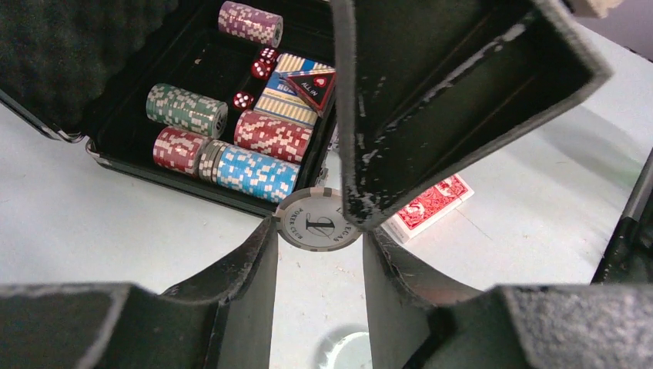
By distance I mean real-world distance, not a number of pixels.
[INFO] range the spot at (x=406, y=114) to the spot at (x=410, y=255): 4 cm.
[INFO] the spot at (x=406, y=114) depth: 9 cm.
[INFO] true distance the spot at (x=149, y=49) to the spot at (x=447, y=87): 36 cm.
